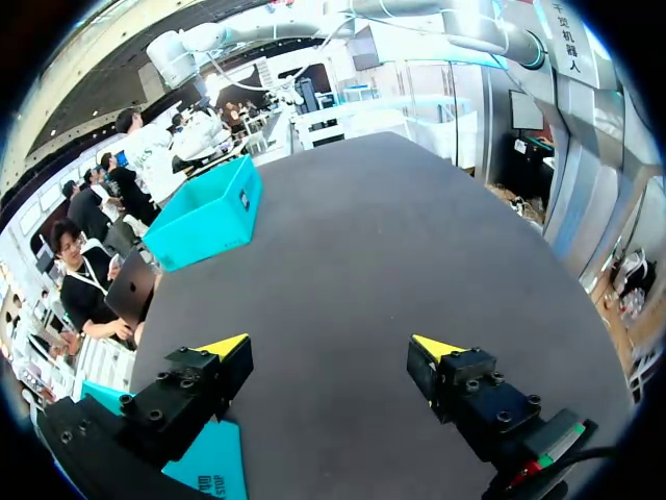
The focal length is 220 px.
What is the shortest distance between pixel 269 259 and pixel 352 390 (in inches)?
12.37

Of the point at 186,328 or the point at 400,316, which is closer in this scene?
the point at 400,316

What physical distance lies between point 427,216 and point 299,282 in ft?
0.99

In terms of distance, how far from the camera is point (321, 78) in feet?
13.52

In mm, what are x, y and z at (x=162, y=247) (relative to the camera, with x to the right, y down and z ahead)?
(-453, -21, 468)

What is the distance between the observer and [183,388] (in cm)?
5.2

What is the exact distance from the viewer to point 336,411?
22.3 centimetres

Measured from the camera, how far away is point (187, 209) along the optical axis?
69.5 centimetres

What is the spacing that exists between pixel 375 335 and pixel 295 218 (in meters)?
0.37

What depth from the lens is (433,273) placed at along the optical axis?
33.8 cm

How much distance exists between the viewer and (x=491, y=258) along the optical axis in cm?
32.2

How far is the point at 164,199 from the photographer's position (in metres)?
1.42

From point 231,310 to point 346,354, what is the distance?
23.4 cm

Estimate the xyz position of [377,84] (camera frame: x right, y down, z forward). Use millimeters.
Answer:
(1177, -4330, 4296)

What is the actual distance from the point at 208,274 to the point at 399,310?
0.43m

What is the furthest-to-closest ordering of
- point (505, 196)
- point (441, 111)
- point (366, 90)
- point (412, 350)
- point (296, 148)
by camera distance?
point (366, 90), point (296, 148), point (441, 111), point (505, 196), point (412, 350)

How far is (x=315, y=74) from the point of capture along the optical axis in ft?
13.18

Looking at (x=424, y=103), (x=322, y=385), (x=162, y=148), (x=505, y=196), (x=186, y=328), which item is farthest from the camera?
(x=424, y=103)

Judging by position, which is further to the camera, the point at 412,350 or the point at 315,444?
the point at 315,444

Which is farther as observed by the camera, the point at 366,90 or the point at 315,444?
the point at 366,90

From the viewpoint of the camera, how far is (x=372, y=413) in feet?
0.70

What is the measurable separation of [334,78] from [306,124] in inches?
170.65

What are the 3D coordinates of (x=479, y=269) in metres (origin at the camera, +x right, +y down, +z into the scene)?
(0.255, 0.024, 0.317)
